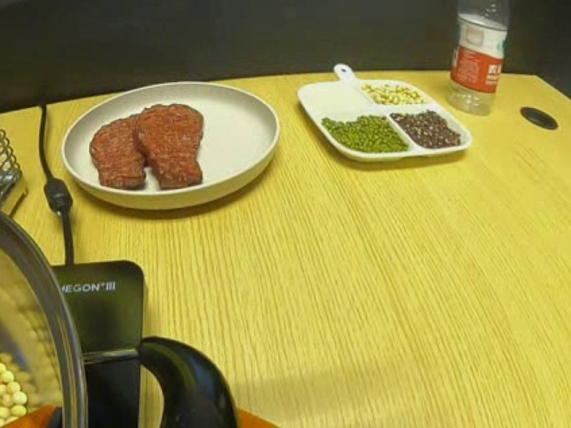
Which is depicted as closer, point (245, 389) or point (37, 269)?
point (37, 269)

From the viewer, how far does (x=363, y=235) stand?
336 mm

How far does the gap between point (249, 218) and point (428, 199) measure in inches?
6.38

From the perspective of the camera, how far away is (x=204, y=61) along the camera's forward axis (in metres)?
0.519

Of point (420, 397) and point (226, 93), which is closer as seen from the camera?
point (420, 397)

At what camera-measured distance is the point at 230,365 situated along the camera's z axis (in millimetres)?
245

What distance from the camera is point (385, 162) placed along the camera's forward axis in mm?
412

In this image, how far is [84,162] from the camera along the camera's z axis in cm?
37.3

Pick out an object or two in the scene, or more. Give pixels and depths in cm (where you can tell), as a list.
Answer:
- black induction cooktop (104, 304)
- cable (56, 195)
- wooden table (474, 278): 30.6 cm
- bottle (478, 34)
- divided dish (381, 115): 45.7 cm

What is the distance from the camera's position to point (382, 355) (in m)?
0.255

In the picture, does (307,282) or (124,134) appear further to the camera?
(124,134)

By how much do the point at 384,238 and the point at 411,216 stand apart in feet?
0.133

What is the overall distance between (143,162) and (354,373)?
0.269 metres

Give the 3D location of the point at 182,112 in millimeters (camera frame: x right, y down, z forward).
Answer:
(-100, -118, 427)

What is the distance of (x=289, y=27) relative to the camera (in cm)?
51.4

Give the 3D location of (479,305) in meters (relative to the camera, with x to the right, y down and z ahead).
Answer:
(0.146, 0.068, 0.287)

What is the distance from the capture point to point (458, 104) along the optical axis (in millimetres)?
512

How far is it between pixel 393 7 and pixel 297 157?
0.313 m
